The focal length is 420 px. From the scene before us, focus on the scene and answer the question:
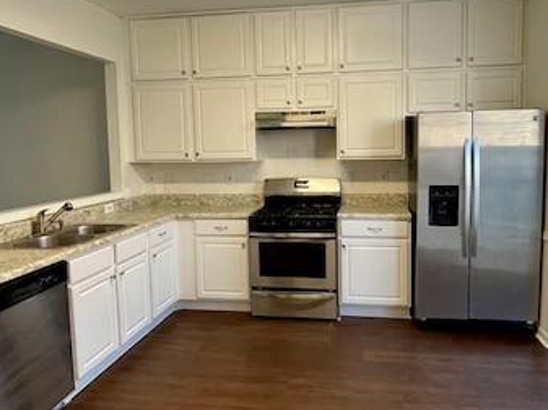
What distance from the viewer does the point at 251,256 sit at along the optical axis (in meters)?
3.57

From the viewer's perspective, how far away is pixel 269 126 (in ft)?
12.1

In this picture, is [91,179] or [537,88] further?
[91,179]

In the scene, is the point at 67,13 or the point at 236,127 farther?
the point at 236,127

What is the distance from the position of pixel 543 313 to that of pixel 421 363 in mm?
1060

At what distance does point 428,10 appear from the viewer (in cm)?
331

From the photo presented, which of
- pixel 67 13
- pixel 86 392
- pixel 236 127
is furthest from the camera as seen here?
pixel 236 127

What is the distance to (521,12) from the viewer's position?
316 cm

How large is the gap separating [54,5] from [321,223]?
251 cm

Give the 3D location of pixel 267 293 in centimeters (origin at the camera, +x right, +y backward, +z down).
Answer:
(-3, -357, 72)

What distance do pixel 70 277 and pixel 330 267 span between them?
1.86 m

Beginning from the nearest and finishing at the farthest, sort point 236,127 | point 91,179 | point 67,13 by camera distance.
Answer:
point 67,13, point 236,127, point 91,179

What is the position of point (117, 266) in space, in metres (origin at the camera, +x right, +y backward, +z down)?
(-1.02, -2.94, 0.39)

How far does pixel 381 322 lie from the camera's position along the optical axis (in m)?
3.43

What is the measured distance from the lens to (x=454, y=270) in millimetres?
3139

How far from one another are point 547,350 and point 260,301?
2.14 metres

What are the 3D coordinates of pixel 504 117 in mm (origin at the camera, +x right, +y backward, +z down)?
(1666, -2867, -629)

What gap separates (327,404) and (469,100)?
258 cm

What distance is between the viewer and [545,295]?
2949mm

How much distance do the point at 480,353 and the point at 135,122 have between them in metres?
3.44

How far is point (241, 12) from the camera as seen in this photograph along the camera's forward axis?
365 cm

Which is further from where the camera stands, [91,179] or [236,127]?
[91,179]

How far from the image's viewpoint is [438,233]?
3.14 m
